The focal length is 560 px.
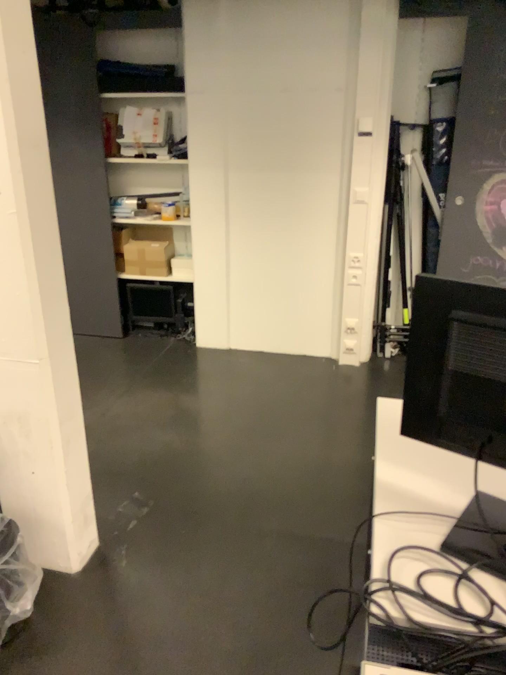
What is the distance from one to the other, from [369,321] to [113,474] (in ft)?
6.68

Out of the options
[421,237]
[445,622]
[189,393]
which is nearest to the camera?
[445,622]

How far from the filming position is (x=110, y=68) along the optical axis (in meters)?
3.53

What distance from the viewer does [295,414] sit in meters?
3.06

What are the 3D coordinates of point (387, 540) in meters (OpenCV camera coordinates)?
(0.27, 0.41, 1.09)

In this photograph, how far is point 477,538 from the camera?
1071 mm

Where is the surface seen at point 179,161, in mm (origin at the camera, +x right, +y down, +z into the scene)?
(-498, -1160, 3811)

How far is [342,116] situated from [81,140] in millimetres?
1727

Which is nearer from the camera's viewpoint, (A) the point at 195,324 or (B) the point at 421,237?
(B) the point at 421,237

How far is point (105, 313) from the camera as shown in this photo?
4098mm

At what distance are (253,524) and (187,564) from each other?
1.06ft

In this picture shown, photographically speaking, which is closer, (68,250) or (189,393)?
(189,393)

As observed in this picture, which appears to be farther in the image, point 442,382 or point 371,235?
point 371,235

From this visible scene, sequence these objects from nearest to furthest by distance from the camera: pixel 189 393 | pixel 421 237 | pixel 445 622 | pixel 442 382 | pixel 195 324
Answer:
pixel 445 622 → pixel 442 382 → pixel 189 393 → pixel 421 237 → pixel 195 324

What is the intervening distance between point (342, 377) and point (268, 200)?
1211 millimetres

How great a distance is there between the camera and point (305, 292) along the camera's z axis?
12.1 ft

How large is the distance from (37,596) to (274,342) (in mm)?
2299

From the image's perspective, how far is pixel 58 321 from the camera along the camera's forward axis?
68.2 inches

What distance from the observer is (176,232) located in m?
4.03

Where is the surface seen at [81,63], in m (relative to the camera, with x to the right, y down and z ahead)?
(-1.08, -1.69, 3.52)

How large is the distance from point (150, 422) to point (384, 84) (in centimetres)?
228

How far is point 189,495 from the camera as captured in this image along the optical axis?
239 centimetres

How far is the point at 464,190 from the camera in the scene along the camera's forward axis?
10.6ft
